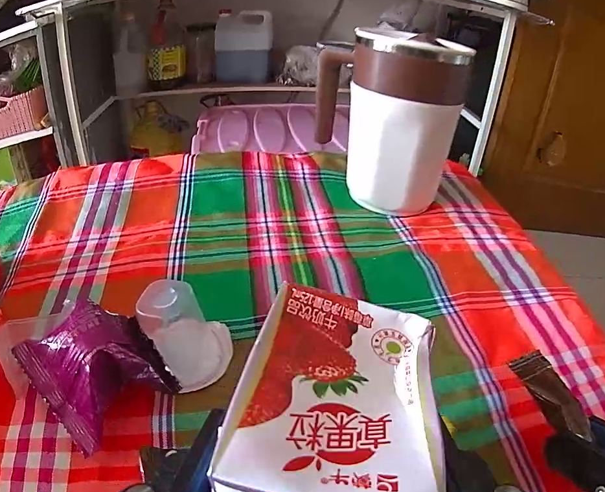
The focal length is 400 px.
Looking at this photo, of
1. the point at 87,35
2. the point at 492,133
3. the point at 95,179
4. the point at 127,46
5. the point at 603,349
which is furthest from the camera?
the point at 492,133

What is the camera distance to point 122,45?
92.3 centimetres

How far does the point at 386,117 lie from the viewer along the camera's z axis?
259 mm

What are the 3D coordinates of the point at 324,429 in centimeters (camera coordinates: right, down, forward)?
(0.5, 4.1, 8.2)

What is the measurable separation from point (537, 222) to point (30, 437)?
4.832 ft

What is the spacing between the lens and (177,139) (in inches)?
45.40

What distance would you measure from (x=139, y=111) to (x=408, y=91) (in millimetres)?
1087

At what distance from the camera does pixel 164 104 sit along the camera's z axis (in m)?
1.13

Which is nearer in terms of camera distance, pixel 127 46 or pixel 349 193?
pixel 349 193

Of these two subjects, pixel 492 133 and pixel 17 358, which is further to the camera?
pixel 492 133

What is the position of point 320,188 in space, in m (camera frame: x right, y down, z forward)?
(0.014, -0.047, 0.327)

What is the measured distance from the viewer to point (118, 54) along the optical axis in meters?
0.94

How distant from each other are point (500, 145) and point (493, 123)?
0.237ft

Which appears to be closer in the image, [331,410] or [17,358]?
[331,410]

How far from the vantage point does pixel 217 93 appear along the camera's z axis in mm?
1120

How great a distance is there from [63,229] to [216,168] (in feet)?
0.45

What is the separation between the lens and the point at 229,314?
215mm

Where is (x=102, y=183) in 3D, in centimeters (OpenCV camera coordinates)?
(-17.2, -5.9, 31.3)

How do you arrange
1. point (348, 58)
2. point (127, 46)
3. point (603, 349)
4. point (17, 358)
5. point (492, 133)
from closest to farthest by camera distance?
point (17, 358) → point (603, 349) → point (348, 58) → point (127, 46) → point (492, 133)

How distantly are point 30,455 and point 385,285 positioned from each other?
217 millimetres

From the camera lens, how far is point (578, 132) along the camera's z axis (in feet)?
3.42

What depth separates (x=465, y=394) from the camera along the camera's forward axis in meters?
0.17
